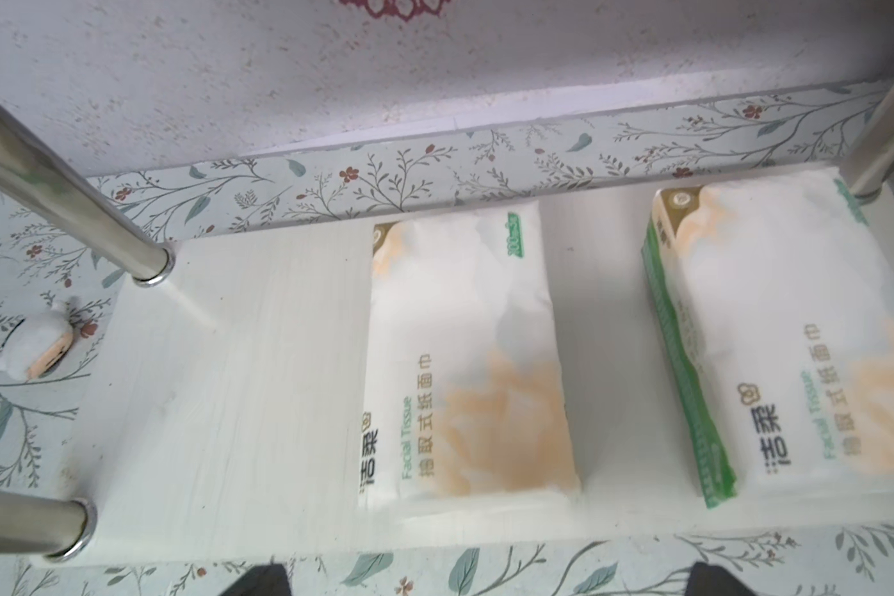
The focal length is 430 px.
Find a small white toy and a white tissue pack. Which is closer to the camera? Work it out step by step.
Small white toy: pixel (41, 338), depth ≈ 34.8 cm
White tissue pack: pixel (822, 399), depth ≈ 15.9 cm
Comparison: 15.9 < 34.8
Closer: white tissue pack
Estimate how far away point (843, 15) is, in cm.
37.7
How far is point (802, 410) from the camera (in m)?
0.159
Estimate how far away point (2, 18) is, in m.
0.358
